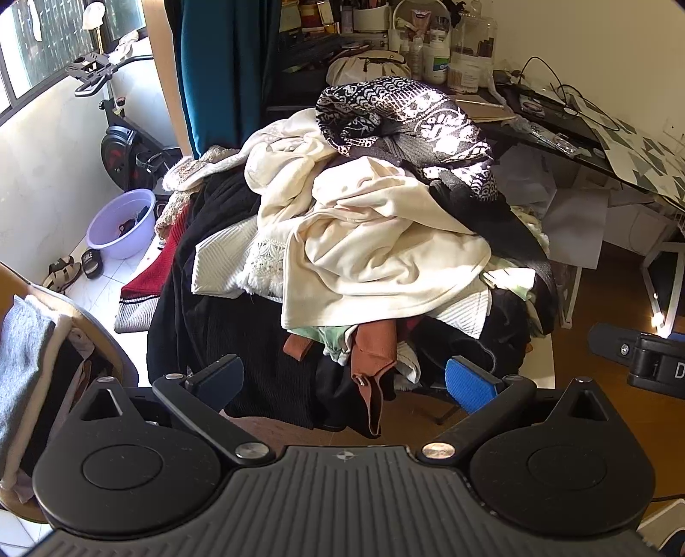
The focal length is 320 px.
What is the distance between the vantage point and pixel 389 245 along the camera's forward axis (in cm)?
45.5

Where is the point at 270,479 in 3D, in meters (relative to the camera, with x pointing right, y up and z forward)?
(-0.014, -0.038, 0.052)

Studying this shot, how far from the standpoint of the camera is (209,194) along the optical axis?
2.039 ft

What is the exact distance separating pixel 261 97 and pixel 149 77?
3.538ft

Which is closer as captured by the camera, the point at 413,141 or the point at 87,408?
the point at 87,408

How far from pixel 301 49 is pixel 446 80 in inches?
18.13

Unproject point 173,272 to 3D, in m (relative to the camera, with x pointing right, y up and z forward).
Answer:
(-0.317, 0.018, 0.533)

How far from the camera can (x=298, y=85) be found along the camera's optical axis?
2.533 feet

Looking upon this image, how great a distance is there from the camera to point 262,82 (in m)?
0.72

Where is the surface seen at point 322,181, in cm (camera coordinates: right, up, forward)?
(-3.1, 13.9, 42.8)

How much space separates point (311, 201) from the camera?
51.2 cm

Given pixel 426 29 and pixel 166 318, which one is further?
pixel 426 29

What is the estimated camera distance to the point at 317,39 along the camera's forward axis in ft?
2.39

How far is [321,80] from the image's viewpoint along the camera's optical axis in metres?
0.77

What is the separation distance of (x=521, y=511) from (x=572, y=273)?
136.4 cm

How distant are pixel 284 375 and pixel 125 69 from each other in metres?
1.79

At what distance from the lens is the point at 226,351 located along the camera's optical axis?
1.724ft

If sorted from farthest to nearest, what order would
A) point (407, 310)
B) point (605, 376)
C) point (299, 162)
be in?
point (605, 376)
point (299, 162)
point (407, 310)

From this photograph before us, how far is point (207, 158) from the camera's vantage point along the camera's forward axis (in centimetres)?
76.7

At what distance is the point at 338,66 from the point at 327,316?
680 millimetres

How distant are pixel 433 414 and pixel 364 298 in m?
0.66

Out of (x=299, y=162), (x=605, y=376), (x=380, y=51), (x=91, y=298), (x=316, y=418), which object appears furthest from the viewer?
(x=91, y=298)

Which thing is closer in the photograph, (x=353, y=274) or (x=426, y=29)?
(x=353, y=274)
